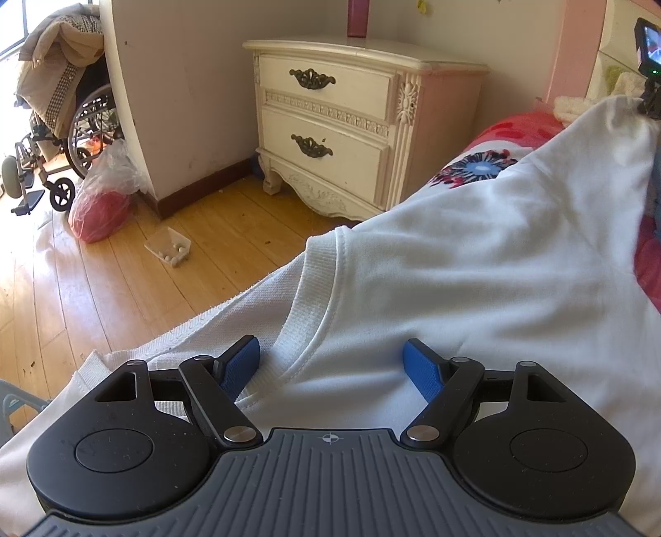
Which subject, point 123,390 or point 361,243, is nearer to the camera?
point 123,390

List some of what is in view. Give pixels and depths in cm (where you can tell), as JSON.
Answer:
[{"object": "wheelchair", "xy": [61, 144]}, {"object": "white T-shirt", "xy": [475, 280]}, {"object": "cream two-drawer nightstand", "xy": [343, 119], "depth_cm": 64.0}, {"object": "small clear tray", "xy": [170, 248]}, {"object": "red flowered cover", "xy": [475, 167], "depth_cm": 31.0}, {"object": "wooden floor", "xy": [124, 280], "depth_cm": 79.9}]

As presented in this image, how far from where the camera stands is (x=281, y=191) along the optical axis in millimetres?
1079

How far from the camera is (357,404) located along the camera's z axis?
127 mm

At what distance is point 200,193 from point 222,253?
13.25 inches

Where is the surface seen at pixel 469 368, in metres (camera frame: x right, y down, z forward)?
(0.047, 0.033, 0.095)

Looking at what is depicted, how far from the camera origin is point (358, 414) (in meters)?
0.124

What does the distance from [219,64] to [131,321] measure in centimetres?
83.9

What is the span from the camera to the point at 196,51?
719mm

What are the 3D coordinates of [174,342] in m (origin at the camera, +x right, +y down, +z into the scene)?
(-0.092, 0.042, 0.161)

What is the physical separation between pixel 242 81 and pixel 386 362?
3.580 feet

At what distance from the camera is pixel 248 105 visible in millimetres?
978

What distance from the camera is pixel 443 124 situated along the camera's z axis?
2.040 ft

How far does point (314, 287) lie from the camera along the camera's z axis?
16.3 cm

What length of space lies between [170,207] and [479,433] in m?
1.148

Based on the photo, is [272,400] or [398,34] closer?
[272,400]

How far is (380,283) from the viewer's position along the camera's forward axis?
16.0 cm
